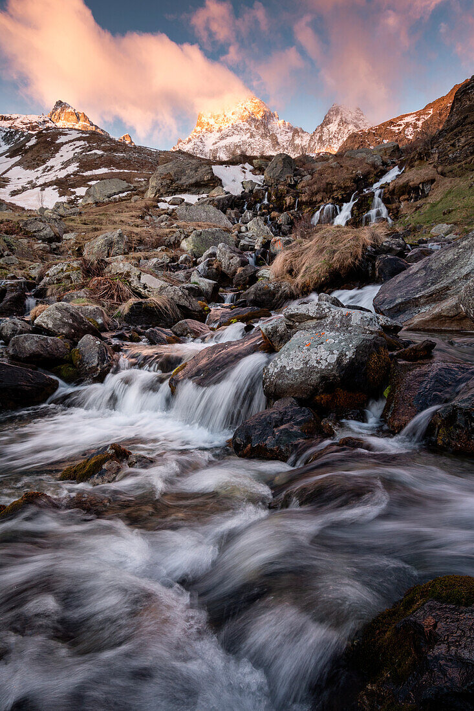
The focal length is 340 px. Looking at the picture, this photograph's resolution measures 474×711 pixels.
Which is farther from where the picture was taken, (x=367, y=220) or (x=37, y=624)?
(x=367, y=220)

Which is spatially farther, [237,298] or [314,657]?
[237,298]

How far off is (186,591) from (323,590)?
0.82m

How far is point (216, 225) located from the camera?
77.3 ft

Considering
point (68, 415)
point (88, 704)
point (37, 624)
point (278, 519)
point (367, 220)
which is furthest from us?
point (367, 220)

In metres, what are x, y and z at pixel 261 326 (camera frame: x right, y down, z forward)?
(0.41, -0.48, 5.57)

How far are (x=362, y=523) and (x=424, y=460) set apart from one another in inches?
42.3

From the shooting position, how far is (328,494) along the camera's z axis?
2.52 metres

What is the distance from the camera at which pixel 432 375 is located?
11.6 ft

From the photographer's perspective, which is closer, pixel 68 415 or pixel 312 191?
pixel 68 415

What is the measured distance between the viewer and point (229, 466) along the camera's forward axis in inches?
140

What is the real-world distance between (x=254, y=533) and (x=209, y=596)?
53cm

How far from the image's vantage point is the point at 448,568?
1.62 meters

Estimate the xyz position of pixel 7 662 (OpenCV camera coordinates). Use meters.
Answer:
(-0.95, 1.27, 1.40)

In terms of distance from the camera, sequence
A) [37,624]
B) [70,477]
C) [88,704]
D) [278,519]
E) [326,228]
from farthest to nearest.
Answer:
[326,228]
[70,477]
[278,519]
[37,624]
[88,704]

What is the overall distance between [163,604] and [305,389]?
8.59 ft

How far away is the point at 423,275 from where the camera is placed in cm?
680

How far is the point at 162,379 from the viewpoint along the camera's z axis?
6.16m

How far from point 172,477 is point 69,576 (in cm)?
153

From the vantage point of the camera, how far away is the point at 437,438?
3.03 m

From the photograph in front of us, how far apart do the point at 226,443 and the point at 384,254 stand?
7064 millimetres

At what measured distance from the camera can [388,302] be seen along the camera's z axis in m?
7.02

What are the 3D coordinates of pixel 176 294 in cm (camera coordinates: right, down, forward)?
(-188, -189, 1042)
